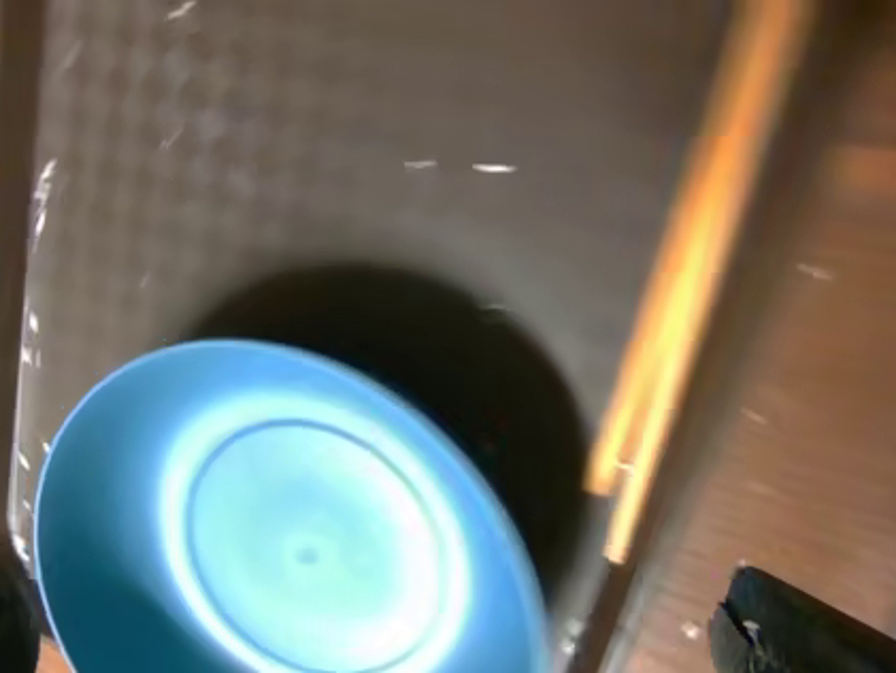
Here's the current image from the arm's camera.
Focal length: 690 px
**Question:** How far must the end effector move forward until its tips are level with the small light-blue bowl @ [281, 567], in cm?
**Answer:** 16.7 cm forward.

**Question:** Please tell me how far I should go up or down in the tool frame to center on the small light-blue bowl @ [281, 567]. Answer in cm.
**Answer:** 12.8 cm down.

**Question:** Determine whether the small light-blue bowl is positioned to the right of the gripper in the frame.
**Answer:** no

